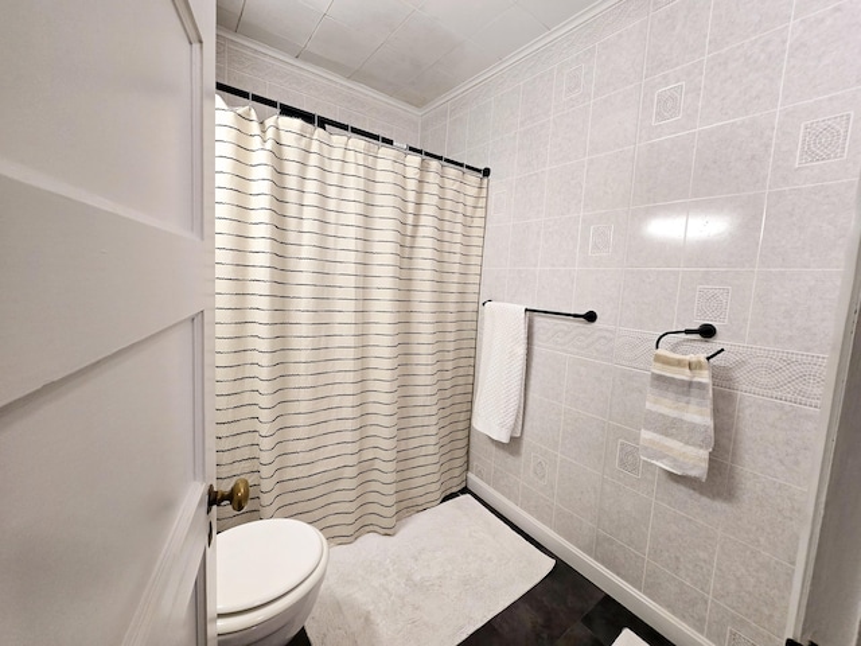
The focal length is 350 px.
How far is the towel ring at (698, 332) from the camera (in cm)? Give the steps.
Edge pixels: (654, 347), (717, 333)
Actual size: about 20.7 cm
Size in pixels = sqrt((717 - 654)^2 + (347 - 333)^2) = 65 px
Depth = focal length * actual size / size in pixels = 350 * 20.7 / 65 = 111.5 cm
